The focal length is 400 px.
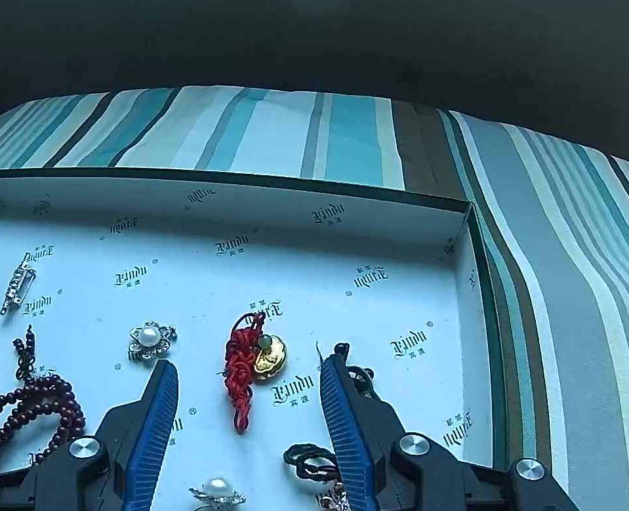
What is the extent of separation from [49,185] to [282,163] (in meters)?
0.164

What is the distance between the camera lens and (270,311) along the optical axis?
0.195 metres

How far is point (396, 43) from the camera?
547 millimetres

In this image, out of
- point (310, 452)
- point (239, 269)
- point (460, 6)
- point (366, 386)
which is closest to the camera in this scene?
point (310, 452)

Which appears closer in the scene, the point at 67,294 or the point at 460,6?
the point at 67,294

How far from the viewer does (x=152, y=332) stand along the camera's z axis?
17.5 cm

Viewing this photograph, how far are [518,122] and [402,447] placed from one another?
69.7 centimetres

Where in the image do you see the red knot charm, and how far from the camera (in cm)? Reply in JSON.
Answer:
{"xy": [242, 379], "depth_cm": 16.0}

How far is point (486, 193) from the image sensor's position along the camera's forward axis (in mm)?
297

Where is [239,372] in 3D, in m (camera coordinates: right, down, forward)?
(-0.031, 0.049, 0.162)

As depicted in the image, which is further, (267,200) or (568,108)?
(568,108)

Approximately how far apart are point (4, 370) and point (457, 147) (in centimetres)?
37.7

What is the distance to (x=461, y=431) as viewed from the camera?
157 millimetres

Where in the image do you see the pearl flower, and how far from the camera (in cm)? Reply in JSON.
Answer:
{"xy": [150, 341], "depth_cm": 17.3}

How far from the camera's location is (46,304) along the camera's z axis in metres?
0.188

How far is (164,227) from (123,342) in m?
0.080

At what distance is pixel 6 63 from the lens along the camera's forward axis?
21.81 inches

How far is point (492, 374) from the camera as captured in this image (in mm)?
148

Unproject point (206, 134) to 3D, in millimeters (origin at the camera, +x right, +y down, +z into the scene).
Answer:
(-84, -98, 303)
